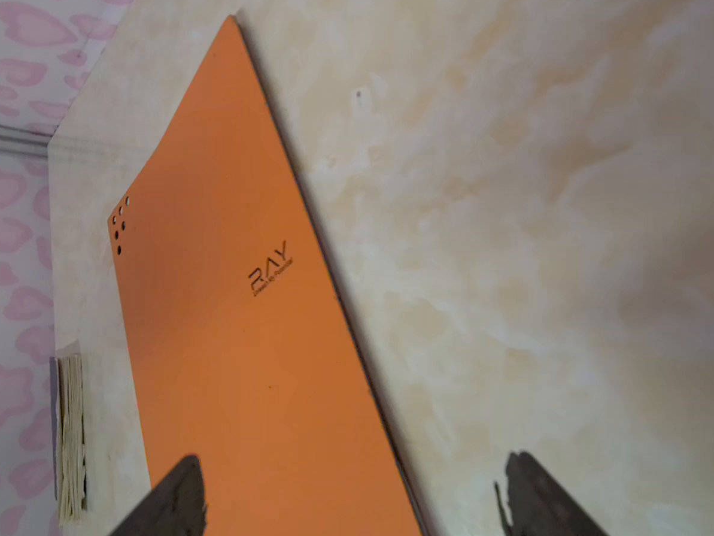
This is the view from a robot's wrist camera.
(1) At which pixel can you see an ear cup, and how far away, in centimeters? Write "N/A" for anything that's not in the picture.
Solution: N/A
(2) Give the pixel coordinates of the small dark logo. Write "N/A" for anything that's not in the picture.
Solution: column 270, row 268
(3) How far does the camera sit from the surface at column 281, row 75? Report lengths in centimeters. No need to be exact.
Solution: 23
